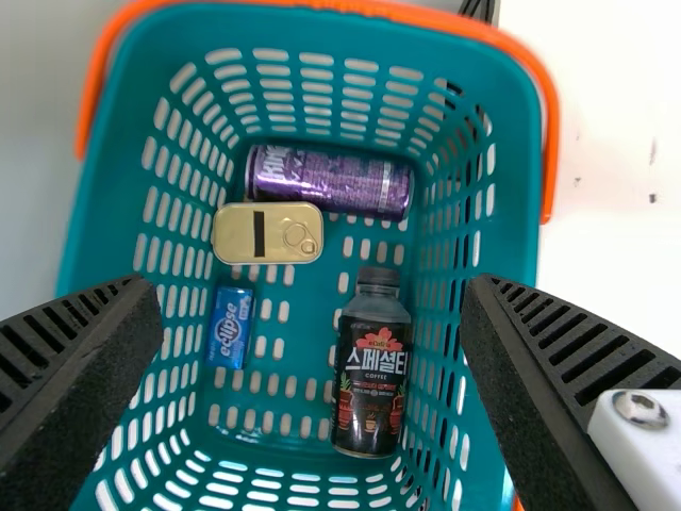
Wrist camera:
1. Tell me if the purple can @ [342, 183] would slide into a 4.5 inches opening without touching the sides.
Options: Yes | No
Yes
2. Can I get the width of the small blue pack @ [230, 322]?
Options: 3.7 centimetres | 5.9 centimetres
3.7 centimetres
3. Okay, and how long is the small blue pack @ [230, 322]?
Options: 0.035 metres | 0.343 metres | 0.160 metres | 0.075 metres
0.075 metres
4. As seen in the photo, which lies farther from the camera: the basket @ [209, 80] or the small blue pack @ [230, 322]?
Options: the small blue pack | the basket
the small blue pack
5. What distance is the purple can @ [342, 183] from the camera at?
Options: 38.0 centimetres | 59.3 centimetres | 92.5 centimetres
38.0 centimetres
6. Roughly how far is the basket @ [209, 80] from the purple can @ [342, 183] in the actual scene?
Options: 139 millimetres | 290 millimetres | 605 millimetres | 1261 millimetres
139 millimetres
